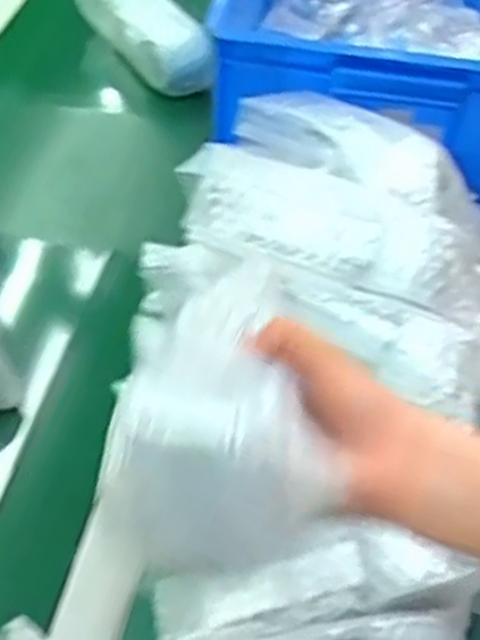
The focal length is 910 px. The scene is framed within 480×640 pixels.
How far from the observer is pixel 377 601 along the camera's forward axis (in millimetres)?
532

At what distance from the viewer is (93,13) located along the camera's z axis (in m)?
1.049

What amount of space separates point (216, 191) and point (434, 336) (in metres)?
0.178

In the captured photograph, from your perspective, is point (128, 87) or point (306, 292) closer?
point (306, 292)

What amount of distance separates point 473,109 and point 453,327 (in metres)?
0.271

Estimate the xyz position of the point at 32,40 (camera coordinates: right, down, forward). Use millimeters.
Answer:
(-318, -430, 1391)

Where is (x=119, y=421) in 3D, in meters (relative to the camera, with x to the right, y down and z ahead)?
(-0.042, 0.035, 0.323)

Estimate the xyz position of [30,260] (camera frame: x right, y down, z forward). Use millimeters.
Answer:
(-194, -56, 850)

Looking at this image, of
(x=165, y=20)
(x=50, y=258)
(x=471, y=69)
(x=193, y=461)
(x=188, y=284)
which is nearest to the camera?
(x=193, y=461)

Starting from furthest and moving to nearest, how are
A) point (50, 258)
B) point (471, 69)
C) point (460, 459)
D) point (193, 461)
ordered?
point (50, 258)
point (471, 69)
point (460, 459)
point (193, 461)

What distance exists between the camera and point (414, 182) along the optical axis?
2.145 ft

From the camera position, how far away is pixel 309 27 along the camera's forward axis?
1025mm

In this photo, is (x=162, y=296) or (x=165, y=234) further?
(x=165, y=234)

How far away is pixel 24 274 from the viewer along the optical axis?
0.852 metres

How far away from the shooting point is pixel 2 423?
71.6 centimetres

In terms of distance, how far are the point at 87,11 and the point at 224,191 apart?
0.535m

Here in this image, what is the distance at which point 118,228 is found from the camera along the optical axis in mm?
976

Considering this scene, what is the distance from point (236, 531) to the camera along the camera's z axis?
335 mm

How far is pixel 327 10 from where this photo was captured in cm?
101.8

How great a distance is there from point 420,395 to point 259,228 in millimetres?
159

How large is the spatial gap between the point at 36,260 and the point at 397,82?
36.4cm

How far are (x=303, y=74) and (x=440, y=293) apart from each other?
0.286m

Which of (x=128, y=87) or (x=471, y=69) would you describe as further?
(x=128, y=87)
